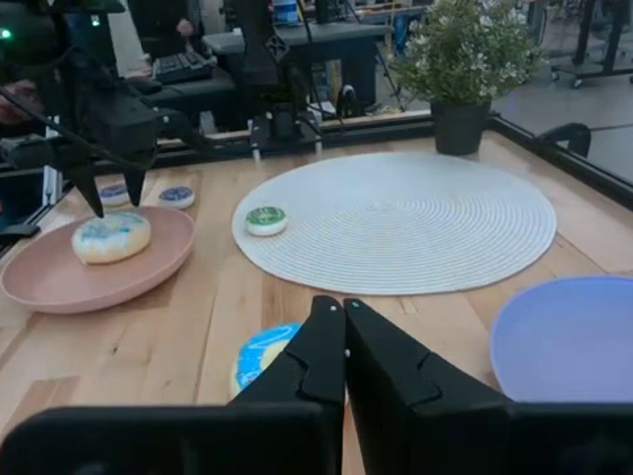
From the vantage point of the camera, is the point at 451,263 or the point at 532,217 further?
the point at 532,217

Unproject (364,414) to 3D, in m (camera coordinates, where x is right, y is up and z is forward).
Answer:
(0.009, -0.034, 0.083)

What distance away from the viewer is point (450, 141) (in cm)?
66.2

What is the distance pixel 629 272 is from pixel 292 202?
362mm

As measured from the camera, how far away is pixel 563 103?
11.245 feet

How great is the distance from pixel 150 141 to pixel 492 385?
36.3 cm

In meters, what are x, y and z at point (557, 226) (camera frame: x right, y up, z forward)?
(0.253, 0.012, 0.459)

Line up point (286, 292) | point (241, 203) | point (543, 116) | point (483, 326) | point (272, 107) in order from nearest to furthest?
1. point (483, 326)
2. point (286, 292)
3. point (241, 203)
4. point (272, 107)
5. point (543, 116)

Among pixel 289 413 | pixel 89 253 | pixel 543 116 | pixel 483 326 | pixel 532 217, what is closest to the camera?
pixel 289 413

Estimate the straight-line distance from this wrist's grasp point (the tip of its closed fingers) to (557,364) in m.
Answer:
0.247

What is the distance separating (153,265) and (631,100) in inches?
158.85

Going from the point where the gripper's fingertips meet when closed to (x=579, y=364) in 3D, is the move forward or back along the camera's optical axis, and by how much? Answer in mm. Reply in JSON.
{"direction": "forward", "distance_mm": 180}

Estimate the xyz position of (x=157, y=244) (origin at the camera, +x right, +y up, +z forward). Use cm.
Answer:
(-18.2, -0.8, 48.0)

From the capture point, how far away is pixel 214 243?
1.593ft

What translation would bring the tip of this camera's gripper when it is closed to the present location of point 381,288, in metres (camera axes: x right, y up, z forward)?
(0.052, -0.026, 0.276)

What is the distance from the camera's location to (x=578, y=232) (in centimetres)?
44.3

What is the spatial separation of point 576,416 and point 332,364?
0.131 ft

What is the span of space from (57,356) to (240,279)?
0.170 m

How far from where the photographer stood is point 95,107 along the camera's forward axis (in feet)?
1.289

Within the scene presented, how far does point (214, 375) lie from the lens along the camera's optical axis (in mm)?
311

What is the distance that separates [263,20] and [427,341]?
51.9cm

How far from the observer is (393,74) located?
2.116 ft

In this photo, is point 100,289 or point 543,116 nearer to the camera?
point 100,289

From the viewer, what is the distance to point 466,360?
0.307m

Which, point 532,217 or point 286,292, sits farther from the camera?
point 532,217

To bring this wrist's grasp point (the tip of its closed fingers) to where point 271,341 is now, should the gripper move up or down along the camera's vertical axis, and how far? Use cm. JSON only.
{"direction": "down", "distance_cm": 5.3}

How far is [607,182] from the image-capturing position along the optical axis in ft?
1.690
